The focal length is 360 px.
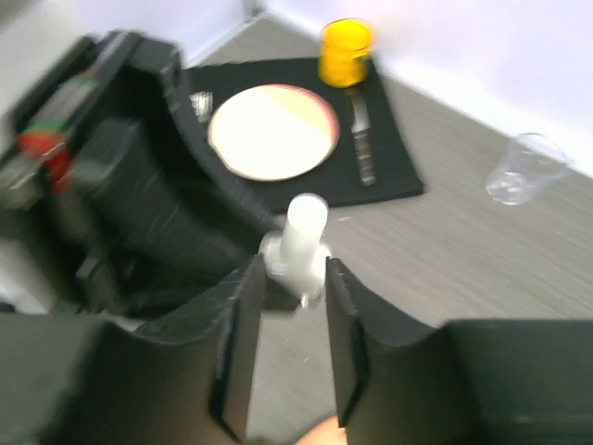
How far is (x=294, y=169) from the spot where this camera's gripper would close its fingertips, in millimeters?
447

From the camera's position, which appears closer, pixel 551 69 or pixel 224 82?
pixel 551 69

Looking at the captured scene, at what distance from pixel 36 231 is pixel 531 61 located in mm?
693

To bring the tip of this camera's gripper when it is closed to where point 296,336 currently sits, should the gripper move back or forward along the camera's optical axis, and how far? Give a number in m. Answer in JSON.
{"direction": "forward", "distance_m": 0.324}

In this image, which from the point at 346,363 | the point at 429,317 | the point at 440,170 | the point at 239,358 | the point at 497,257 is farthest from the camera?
the point at 440,170

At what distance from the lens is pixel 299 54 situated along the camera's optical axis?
738 mm

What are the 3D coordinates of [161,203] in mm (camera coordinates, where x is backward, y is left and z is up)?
(-110, 41, 6)

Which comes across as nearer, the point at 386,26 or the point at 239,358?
the point at 239,358

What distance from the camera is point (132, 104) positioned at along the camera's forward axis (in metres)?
0.12

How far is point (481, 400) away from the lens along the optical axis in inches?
1.22

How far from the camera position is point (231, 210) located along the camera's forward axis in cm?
15.7

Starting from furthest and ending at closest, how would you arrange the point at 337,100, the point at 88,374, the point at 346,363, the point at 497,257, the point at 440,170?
1. the point at 337,100
2. the point at 440,170
3. the point at 497,257
4. the point at 346,363
5. the point at 88,374

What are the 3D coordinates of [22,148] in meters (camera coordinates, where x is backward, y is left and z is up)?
(-0.087, 0.066, 0.018)

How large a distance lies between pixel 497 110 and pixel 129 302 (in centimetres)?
71.5

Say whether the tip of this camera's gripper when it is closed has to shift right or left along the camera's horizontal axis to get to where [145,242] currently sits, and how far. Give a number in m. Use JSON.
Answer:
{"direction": "left", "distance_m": 0.042}

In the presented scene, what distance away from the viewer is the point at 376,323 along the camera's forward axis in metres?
0.08

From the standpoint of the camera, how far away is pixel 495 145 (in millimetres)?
636

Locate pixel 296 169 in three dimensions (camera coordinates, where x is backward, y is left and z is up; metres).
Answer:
(-0.584, 0.003, 0.085)

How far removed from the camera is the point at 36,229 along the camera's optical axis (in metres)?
0.10

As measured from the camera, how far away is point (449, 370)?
0.04 m

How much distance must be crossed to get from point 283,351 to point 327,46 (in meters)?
0.50

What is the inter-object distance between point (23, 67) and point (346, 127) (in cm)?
58.2

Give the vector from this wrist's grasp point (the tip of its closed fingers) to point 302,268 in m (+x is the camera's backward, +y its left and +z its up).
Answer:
(-0.002, -0.005, -0.001)

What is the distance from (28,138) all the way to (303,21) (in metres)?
0.81

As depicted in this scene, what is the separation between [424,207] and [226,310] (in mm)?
530

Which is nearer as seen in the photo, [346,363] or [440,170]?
[346,363]

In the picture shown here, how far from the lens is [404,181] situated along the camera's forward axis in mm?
576
